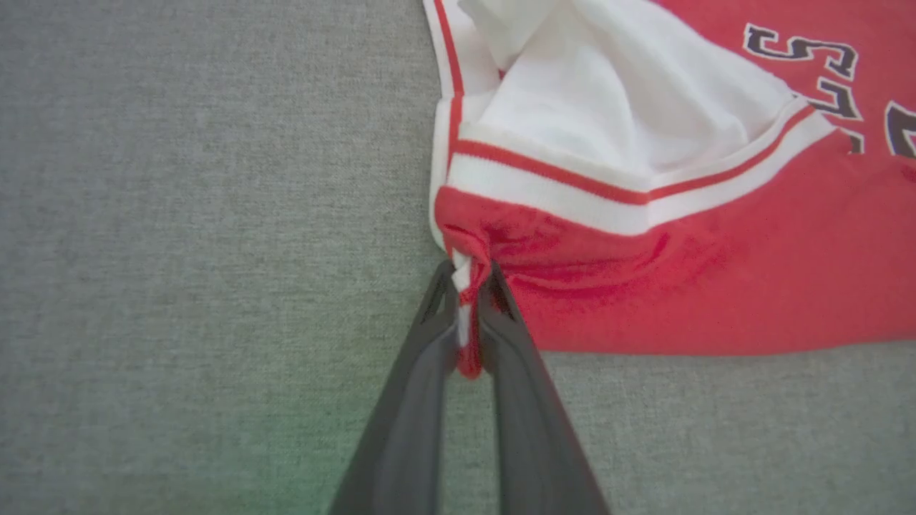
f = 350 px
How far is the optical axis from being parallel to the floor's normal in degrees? 14 degrees
